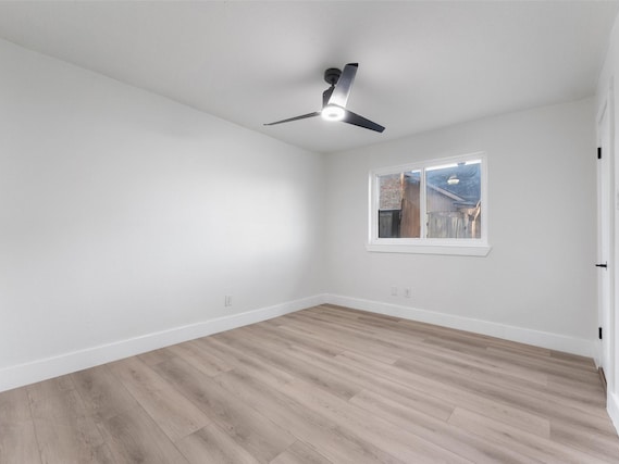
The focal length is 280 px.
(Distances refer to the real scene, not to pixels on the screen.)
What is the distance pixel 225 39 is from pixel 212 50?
19cm

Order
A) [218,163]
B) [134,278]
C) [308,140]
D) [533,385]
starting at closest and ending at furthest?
1. [533,385]
2. [134,278]
3. [218,163]
4. [308,140]

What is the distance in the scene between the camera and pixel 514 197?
123 inches

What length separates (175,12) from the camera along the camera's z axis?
186 cm

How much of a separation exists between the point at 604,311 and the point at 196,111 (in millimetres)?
4384

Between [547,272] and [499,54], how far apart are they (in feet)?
7.24

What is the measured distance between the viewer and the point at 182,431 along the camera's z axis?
5.67ft

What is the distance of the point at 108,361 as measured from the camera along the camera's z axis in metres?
2.61

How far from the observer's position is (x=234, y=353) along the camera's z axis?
282 cm

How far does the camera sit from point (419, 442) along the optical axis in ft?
5.22

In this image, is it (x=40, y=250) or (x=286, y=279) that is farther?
(x=286, y=279)

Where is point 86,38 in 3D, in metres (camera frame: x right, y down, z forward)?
(-1.62, -1.41, 2.14)

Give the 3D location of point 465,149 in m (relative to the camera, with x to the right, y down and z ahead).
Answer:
(1.93, -1.02, 3.45)

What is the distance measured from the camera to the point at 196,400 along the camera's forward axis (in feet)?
6.69

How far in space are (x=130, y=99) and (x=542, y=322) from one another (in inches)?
186

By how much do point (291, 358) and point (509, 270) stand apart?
2.58 meters

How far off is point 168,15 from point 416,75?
1936 mm

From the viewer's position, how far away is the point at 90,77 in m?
2.56

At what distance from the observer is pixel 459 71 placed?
2360 mm

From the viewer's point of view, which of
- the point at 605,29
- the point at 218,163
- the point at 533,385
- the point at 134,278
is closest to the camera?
the point at 605,29

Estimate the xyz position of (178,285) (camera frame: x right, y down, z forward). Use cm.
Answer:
(-140, 57, 313)

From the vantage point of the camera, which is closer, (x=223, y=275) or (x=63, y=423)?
(x=63, y=423)
